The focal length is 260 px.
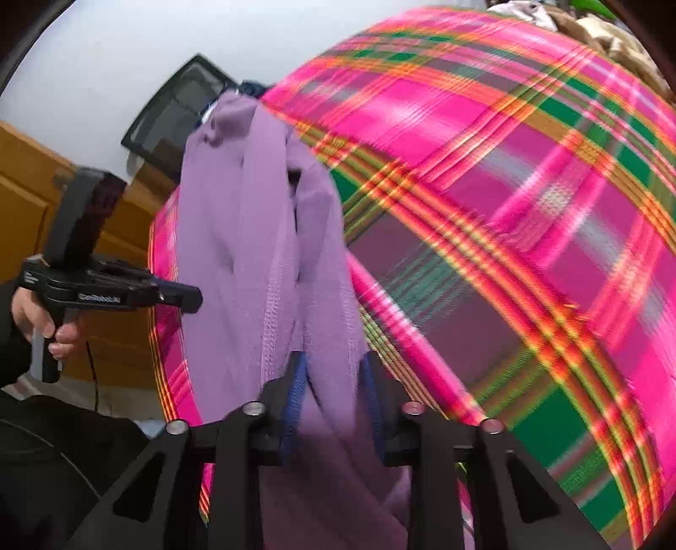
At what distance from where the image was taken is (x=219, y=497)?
0.044 meters

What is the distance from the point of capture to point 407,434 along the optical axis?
7.3 centimetres

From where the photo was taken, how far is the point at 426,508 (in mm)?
41

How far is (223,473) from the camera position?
0.052 meters

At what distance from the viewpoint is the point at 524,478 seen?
0.046m

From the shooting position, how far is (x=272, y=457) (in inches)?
2.66
